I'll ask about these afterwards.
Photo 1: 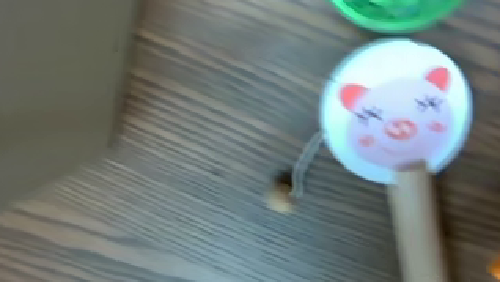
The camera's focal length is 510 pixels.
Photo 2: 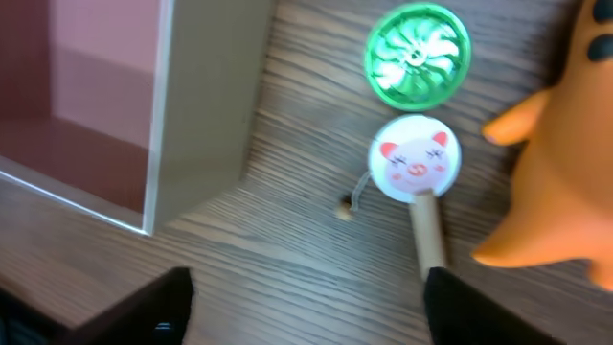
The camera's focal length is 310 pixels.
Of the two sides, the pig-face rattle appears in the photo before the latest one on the right.
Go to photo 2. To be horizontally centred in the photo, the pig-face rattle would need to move left.
